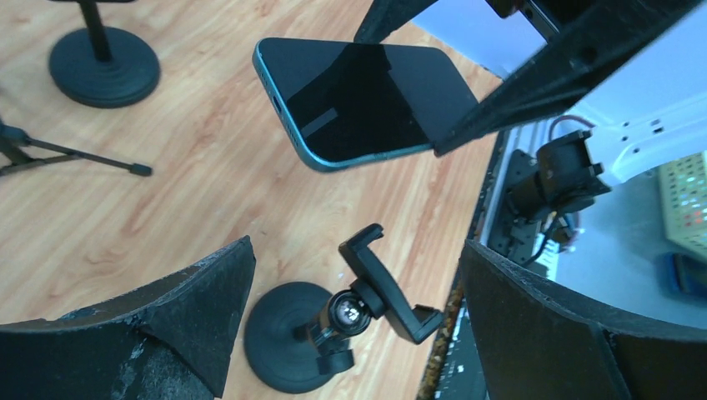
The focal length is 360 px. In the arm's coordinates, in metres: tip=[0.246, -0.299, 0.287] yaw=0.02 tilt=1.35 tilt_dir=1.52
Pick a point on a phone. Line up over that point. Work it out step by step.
Phone: at (369, 99)
Where the gripper would land: (287, 324)
Gap right in the picture ~ 0.004 m
Gap up in the picture ~ 0.074 m
Picture right, in the arm's axes = (cos(yaw), sin(yaw)) = (cos(0.02), sin(0.02)) = (1.000, 0.020)
Picture up, in the arm's axes = (-sin(yaw), cos(yaw)) = (-0.020, 1.000)
Move = gap right * picture right + gap up * picture up = 0.004 * (1.000, 0.020) + 0.074 * (-0.020, 1.000) = (0.003, 0.074) m
Target = tip + move = (0.246, -0.299) + (0.003, 0.074) = (0.249, -0.225) m
Length of the move = sqrt(0.003**2 + 0.074**2) = 0.074 m
Already lined up (within 0.02 m)? 0.074 >= 0.02, so no
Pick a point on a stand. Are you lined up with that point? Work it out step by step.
Stand: at (104, 74)
Where the gripper would land: (287, 324)
Gap right in the picture ~ -0.235 m
Gap up in the picture ~ 0.262 m
Picture right, in the arm's axes = (cos(yaw), sin(yaw)) = (cos(0.02), sin(0.02)) = (1.000, 0.020)
Picture up, in the arm's axes = (-sin(yaw), cos(yaw)) = (-0.020, 1.000)
Move = gap right * picture right + gap up * picture up = -0.235 * (1.000, 0.020) + 0.262 * (-0.020, 1.000) = (-0.240, 0.257) m
Target = tip + move = (0.246, -0.299) + (-0.240, 0.257) = (0.006, -0.042) m
Length of the move = sqrt((-0.240)**2 + 0.257**2) = 0.352 m
Lined up (within 0.02 m)? 0.352 >= 0.02, so no
